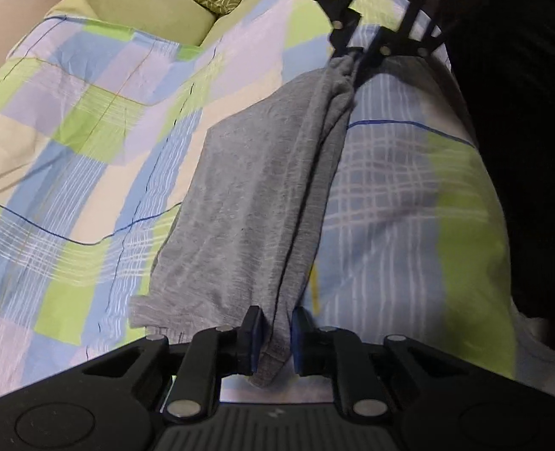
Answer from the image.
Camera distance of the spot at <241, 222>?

approximately 20.1 centimeters

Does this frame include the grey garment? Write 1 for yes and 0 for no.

1

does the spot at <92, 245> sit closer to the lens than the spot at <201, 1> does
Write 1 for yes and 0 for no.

1

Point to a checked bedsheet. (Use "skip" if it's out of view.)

<66, 168>

